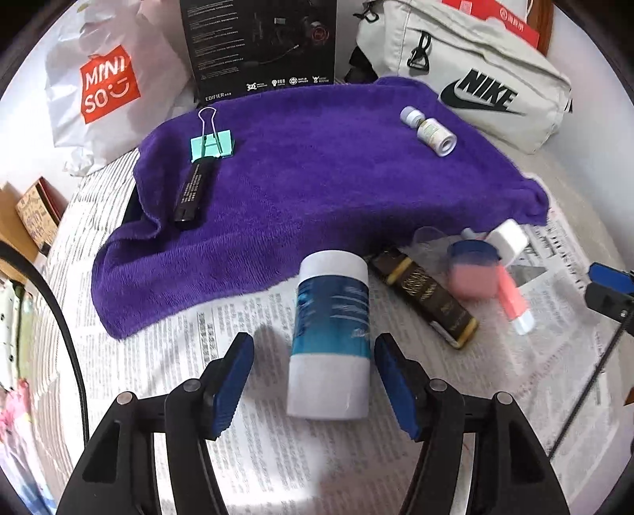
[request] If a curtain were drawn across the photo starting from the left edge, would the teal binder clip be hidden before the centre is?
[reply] yes
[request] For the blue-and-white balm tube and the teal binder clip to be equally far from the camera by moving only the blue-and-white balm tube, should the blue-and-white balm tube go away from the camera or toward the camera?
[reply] away from the camera
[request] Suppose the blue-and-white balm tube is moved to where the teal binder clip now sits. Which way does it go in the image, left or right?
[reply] left
